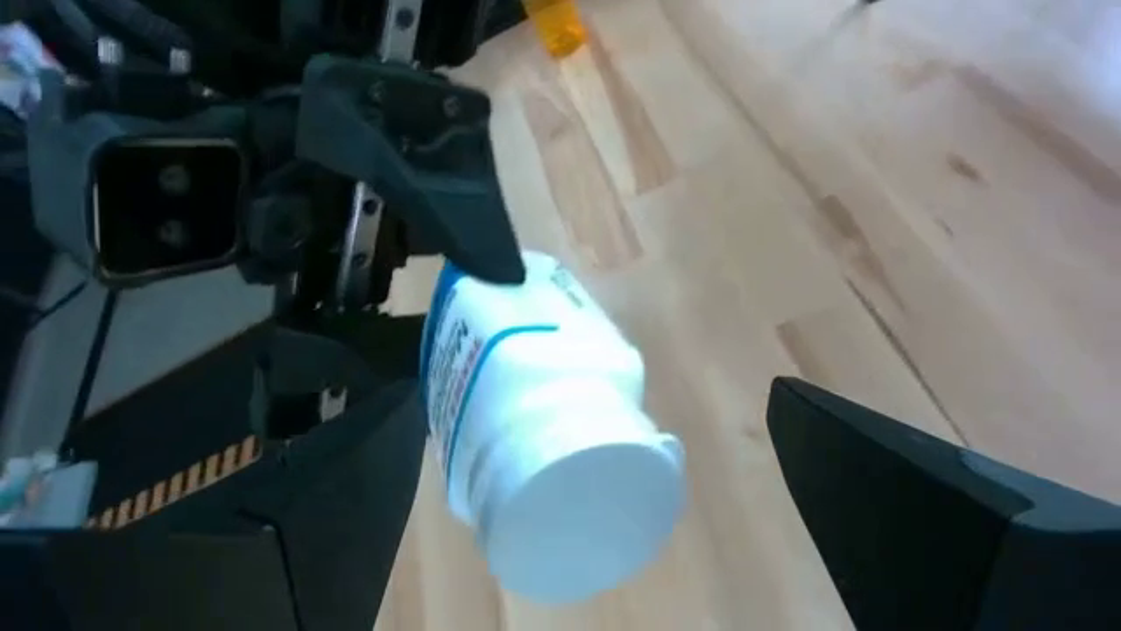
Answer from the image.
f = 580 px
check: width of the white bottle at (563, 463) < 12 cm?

Yes

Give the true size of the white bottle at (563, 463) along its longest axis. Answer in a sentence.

I'd say 7.6 cm.

